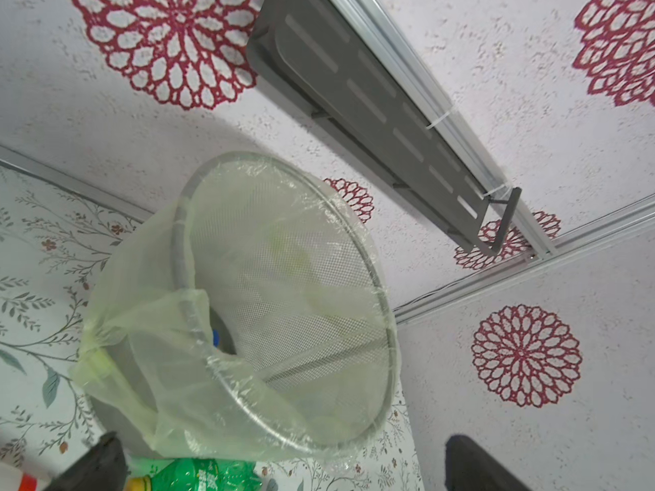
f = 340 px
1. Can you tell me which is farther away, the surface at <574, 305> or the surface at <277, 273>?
the surface at <574, 305>
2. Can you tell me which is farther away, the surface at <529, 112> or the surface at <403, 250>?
the surface at <403, 250>
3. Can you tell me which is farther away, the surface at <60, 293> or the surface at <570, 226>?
the surface at <570, 226>
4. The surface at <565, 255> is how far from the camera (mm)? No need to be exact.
769 mm
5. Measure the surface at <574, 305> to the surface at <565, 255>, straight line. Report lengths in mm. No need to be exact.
100 mm
